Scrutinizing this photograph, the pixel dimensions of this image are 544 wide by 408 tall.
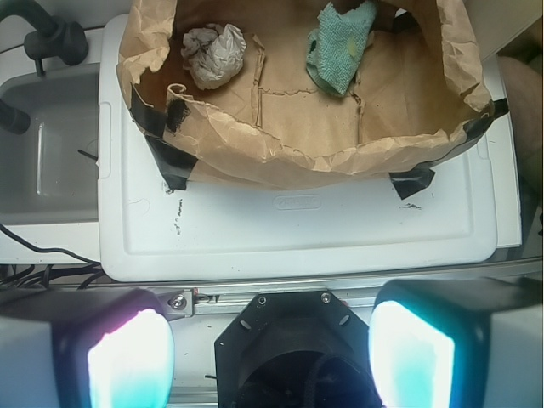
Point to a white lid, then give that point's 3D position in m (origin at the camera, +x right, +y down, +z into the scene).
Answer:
(297, 229), at (0.039, 0.021, 0.275)

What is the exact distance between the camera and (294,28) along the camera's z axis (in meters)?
0.285

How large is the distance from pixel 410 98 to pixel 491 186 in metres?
0.126

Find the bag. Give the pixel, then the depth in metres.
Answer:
(339, 156), 0.152 metres

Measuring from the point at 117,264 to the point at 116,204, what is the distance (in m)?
0.061

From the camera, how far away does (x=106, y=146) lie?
28.6 centimetres

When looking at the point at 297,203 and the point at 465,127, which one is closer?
the point at 465,127

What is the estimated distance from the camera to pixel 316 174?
155mm

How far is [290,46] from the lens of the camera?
0.941 ft

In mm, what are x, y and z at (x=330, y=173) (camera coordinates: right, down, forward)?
(40, -19, 155)

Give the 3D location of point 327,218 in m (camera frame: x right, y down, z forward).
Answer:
(0.068, 0.010, 0.275)

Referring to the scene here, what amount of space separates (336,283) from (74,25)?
0.391 meters

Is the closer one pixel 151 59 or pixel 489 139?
pixel 151 59

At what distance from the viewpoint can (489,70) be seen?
280 mm

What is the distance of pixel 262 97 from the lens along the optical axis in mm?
285

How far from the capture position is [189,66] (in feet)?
0.895

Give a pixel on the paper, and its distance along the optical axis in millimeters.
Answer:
(214, 54), 252 millimeters

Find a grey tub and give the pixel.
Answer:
[48, 144]

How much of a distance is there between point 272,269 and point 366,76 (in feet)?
0.716

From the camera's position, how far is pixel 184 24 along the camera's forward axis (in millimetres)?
264
